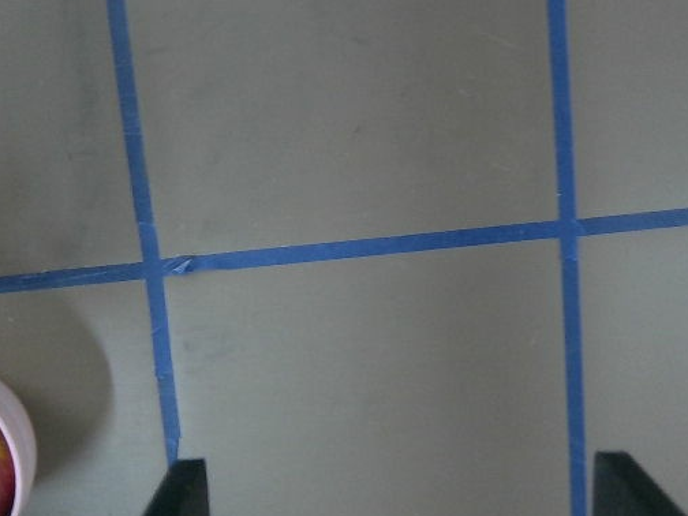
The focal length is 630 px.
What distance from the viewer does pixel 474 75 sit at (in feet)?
1.111

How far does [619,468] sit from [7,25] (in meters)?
0.353

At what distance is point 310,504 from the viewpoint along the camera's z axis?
1.226ft

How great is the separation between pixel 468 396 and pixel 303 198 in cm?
14.7

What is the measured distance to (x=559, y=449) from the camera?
1.214 feet

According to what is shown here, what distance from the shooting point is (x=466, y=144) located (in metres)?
0.344

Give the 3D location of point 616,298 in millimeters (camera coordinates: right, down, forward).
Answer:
(154, 23, 357)

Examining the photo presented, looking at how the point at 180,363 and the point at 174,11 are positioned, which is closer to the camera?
the point at 174,11

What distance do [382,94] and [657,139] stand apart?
0.152 m

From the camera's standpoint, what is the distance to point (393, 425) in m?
0.367

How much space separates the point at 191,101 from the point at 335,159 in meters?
0.083

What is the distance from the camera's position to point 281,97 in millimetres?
340

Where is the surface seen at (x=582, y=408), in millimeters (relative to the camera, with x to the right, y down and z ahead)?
(137, 87, 366)

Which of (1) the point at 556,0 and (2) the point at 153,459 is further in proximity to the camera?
(2) the point at 153,459

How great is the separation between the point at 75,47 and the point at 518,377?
30.4 centimetres

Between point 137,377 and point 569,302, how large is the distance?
0.816 feet

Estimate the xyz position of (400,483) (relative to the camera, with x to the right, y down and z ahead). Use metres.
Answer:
(0.033, 0.131, 0.372)

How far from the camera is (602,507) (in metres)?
0.141

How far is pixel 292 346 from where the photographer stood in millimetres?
360

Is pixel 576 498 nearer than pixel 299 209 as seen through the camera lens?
No

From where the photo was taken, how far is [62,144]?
344 mm
